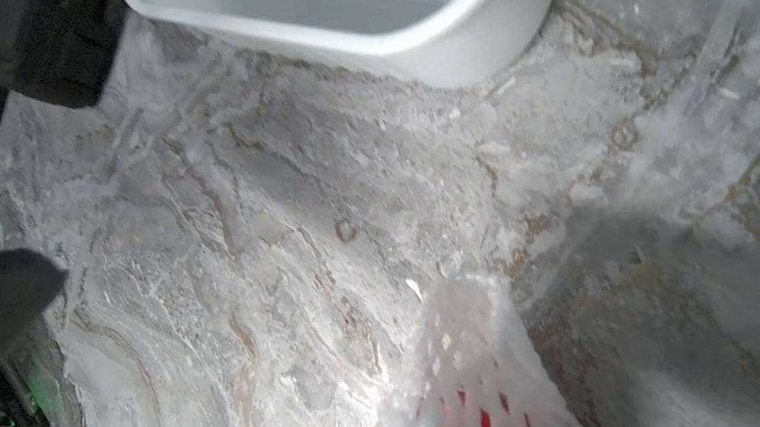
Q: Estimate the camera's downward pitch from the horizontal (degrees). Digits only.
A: 54
